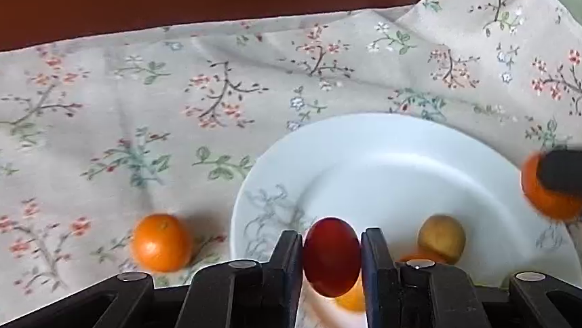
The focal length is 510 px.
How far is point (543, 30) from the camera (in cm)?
38.2
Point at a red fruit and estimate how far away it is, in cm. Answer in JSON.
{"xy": [330, 257], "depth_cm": 14.1}
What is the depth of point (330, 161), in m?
0.30
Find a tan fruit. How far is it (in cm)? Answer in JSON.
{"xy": [441, 239], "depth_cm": 25.6}
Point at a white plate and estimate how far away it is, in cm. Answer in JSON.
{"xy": [471, 147], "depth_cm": 33.6}
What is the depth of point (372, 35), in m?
0.41
